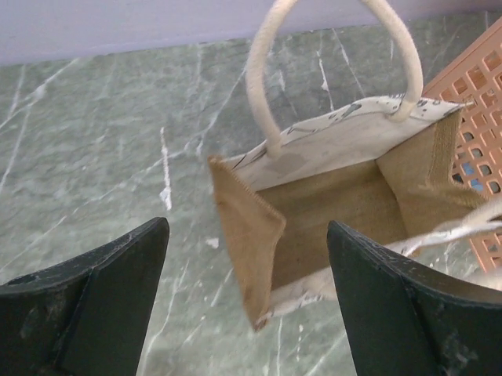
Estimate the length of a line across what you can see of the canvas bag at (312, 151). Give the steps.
Actual size ~ 20.5 cm
Edges: (212, 180), (460, 110)
Size in the image = sqrt((460 - 212)**2 + (180 - 110)**2) = 258 px
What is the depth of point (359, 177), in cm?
38.2
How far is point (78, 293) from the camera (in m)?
0.079
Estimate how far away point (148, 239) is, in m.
0.129
